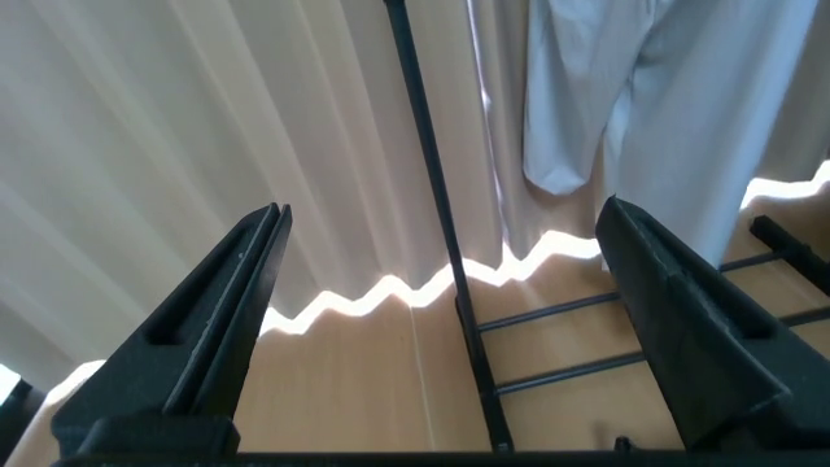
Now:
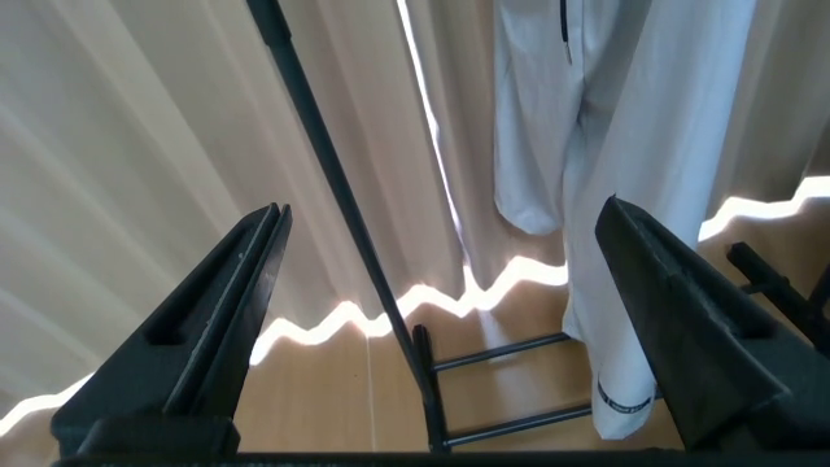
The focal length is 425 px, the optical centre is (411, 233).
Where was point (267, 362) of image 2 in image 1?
[314, 331]
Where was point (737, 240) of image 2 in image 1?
[759, 214]
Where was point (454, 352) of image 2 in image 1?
[495, 315]
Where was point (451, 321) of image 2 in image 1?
[490, 290]
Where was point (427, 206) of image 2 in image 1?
[476, 175]
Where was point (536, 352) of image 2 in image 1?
[573, 315]
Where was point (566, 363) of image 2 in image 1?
[605, 322]
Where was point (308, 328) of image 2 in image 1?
[353, 299]
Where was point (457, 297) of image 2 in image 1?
[495, 267]
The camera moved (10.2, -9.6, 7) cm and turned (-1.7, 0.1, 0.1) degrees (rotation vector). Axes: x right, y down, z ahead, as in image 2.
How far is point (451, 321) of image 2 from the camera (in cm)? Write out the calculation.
Same point in image 1: (490, 290)
Lens distortion: small
Corrected for the turn = (490, 290) rotated by (1.7, -0.1, -0.1) degrees = (489, 277)
Shift in y = 277 - 321 = -44 px
Pixels from centre = 277 - 233 = 44 px
Depth = (focal length × move down - pixels from centre × move ahead) / shift = (425 × (-9.6) - 44 × 7) / (-44) = (-4080 - 308) / (-44) = -4388 / (-44) = 99.7 cm
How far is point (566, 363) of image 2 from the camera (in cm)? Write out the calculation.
Same point in image 1: (605, 322)
Lens distortion: small
Corrected for the turn = (605, 322) rotated by (1.7, -0.1, -0.1) degrees = (603, 309)
Shift in y = 309 - 363 = -54 px
Pixels from centre = 309 - 233 = 76 px
Depth = (focal length × move down - pixels from centre × move ahead) / shift = (425 × (-9.6) - 76 × 7) / (-54) = (-4080 - 532) / (-54) = -4612 / (-54) = 85.4 cm
